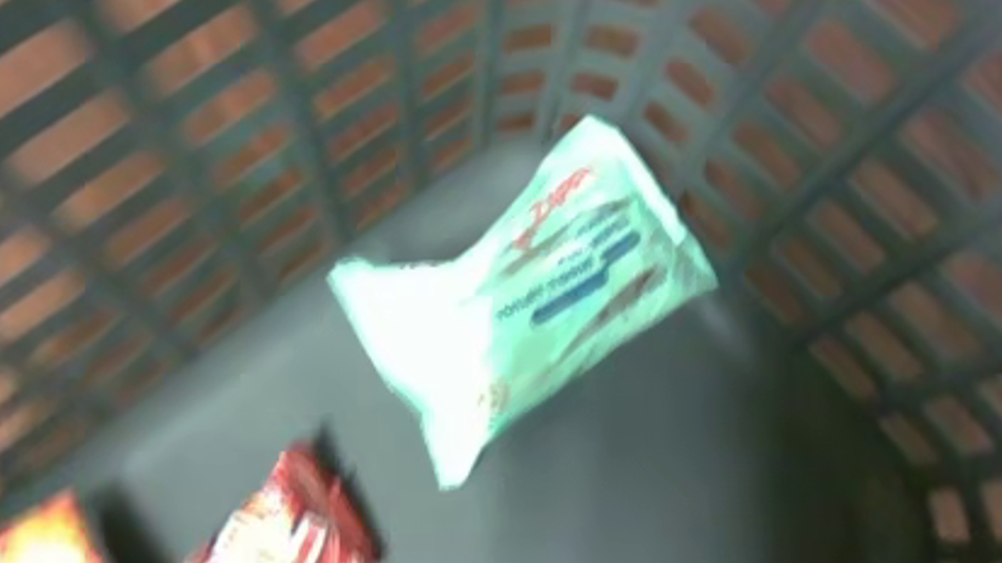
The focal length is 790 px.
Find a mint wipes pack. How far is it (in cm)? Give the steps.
Pixel: (484, 328)
Opposite edges: (387, 380), (676, 211)
Size in the image = √((676 − 387)² + (380 − 211)²) = 335 px
Actual size ≈ 12.3 cm
Distance = focal length × actual size ÷ size in the image = 790 × 12.3 ÷ 335 = 29.0 cm
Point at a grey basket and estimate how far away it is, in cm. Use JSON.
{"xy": [15, 129], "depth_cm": 14.3}
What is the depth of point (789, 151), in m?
0.240
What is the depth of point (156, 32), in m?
0.149
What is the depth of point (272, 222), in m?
0.231
